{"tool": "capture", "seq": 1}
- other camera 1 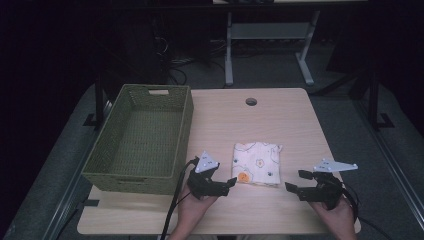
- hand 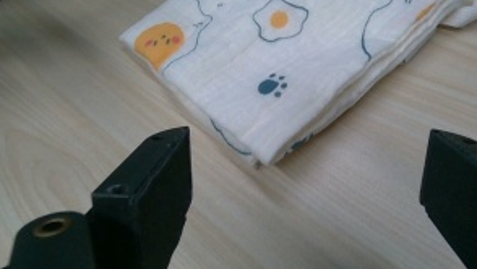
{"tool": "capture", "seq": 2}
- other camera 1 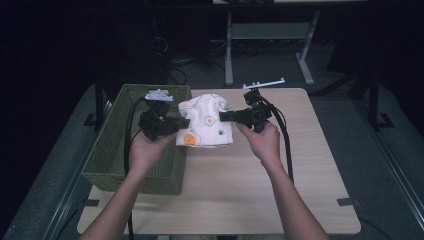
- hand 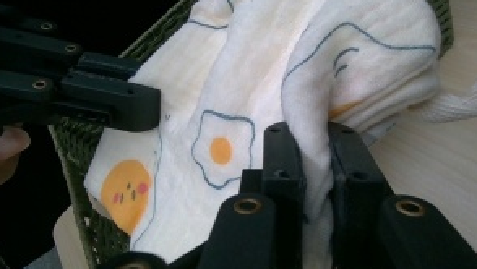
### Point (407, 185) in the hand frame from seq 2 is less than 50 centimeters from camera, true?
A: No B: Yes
B: Yes

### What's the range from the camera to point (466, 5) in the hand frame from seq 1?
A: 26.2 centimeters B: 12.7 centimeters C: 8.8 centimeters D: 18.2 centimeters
D: 18.2 centimeters

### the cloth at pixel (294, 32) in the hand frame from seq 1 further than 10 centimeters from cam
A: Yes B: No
A: Yes

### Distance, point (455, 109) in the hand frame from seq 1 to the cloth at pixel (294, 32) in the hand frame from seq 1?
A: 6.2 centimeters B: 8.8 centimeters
B: 8.8 centimeters

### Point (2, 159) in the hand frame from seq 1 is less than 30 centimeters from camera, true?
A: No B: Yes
B: Yes

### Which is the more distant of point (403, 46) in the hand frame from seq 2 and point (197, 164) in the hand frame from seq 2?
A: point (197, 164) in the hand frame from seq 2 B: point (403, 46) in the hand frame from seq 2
A: point (197, 164) in the hand frame from seq 2

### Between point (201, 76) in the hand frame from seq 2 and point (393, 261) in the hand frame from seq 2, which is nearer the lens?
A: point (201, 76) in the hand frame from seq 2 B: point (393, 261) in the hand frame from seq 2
B: point (393, 261) in the hand frame from seq 2

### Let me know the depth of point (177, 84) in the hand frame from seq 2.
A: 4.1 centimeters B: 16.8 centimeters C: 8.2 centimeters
B: 16.8 centimeters

